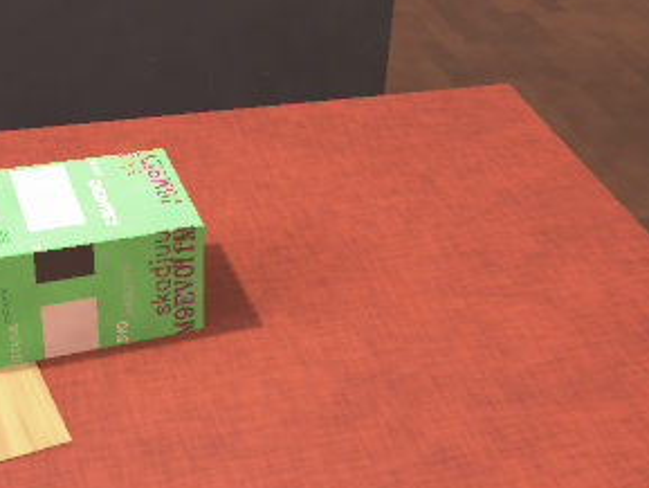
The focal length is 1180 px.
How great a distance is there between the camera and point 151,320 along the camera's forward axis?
0.631 meters

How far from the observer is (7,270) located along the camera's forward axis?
58.1 centimetres

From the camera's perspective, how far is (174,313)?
0.634m

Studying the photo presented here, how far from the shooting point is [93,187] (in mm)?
629

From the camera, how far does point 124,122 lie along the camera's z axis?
2.718 feet
